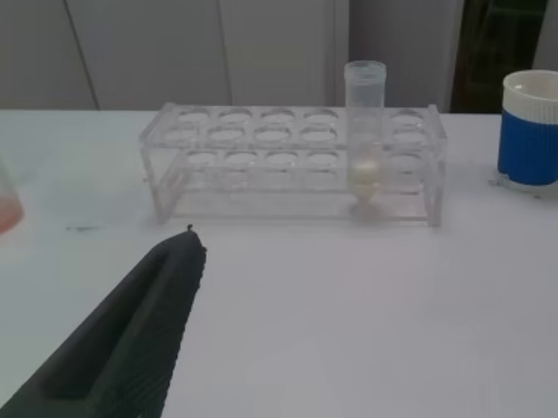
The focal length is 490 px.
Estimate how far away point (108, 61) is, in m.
1.322
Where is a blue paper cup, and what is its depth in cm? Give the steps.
Location: (549, 97)
Edge pixels: (543, 185), (551, 71)
Size in pixels = √((551 − 543)² + (185 − 71)²) = 114 px
Actual size ≈ 10.2 cm
Distance = focal length × actual size / size in pixels = 490 × 10.2 / 114 = 43.8 cm
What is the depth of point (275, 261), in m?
0.375
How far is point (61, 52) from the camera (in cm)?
129.0
